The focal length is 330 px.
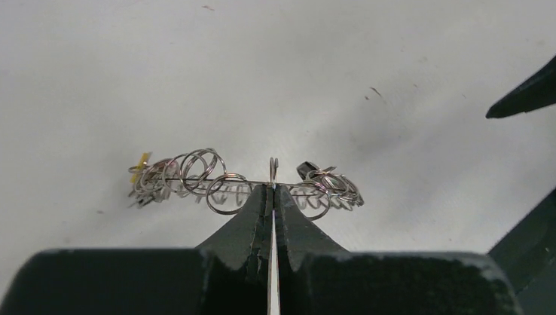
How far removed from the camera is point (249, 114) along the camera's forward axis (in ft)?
1.15

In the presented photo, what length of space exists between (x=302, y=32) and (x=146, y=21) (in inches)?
6.79

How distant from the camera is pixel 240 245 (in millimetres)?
81

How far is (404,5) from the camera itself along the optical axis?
16.50 inches

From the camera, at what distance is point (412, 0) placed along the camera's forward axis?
16.65 inches

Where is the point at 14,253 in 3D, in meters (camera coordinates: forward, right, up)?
(0.284, -0.230, -0.084)

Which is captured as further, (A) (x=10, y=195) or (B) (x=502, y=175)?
(B) (x=502, y=175)

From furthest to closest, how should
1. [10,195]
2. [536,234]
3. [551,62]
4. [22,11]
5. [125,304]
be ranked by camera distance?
[536,234] > [22,11] > [10,195] > [551,62] > [125,304]

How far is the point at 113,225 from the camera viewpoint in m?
0.30

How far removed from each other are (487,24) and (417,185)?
26.0cm

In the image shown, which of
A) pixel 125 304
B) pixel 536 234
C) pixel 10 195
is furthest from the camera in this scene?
pixel 536 234

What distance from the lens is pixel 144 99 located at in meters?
0.33

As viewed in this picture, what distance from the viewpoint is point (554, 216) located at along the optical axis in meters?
0.41

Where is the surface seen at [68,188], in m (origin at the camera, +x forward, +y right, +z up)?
(0.302, -0.195, -0.028)

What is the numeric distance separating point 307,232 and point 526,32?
54.1cm

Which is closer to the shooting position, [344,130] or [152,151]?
[152,151]

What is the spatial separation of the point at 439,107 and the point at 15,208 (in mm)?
463

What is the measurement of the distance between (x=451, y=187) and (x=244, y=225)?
36.5cm

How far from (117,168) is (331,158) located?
0.22 meters

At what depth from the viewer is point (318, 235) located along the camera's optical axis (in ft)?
0.29

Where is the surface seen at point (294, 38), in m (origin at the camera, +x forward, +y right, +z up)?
(0.377, 0.019, 0.138)

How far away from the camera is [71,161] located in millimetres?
306

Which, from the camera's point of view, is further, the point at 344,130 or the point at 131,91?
the point at 344,130
